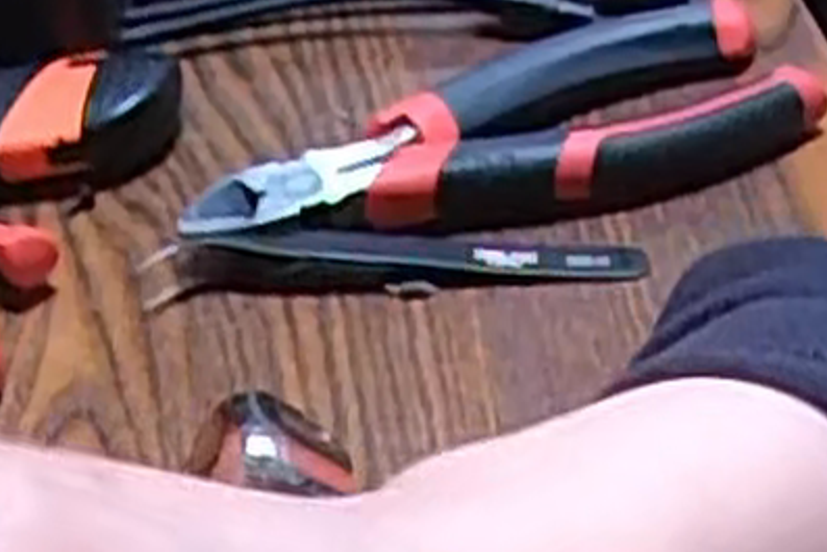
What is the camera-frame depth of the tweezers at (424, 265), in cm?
38.8
